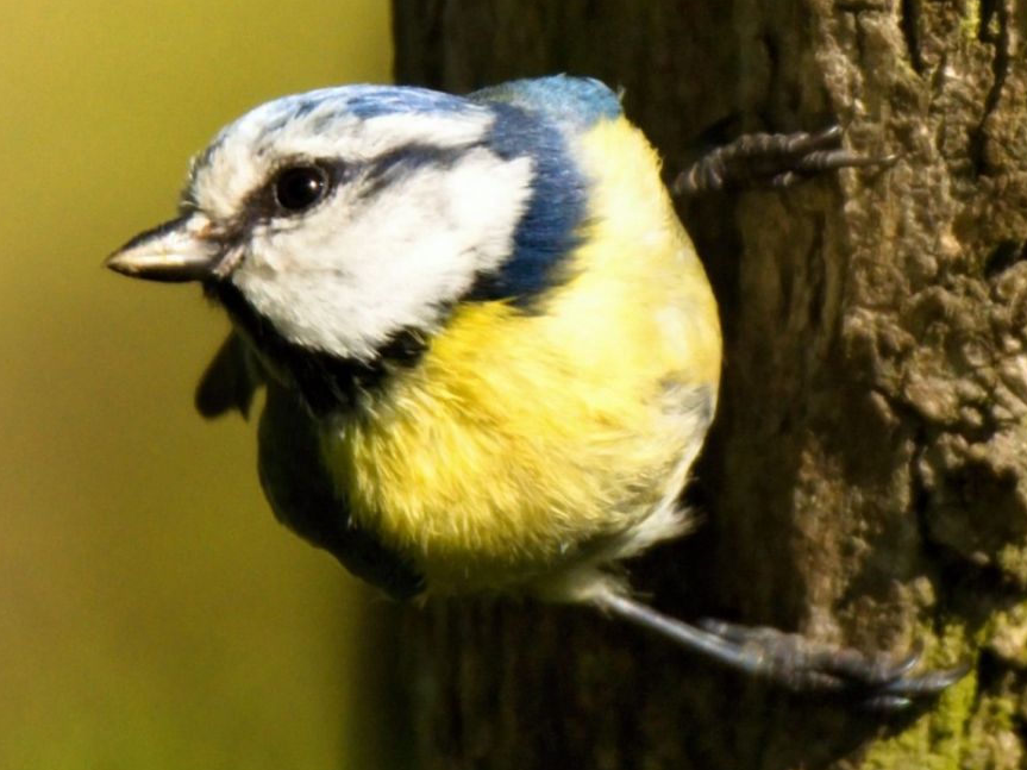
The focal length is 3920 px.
From the lens, the blue tit bird is about 299 mm away.
The depth of pixel (874, 720) is 277 mm.
The camera is separated from pixel (795, 142) by 278 mm.
Pixel (795, 142) lies at a distance from the blue tit bird at (484, 340) of about 33 mm.
Pixel (784, 499) is at a depth of 284 mm.
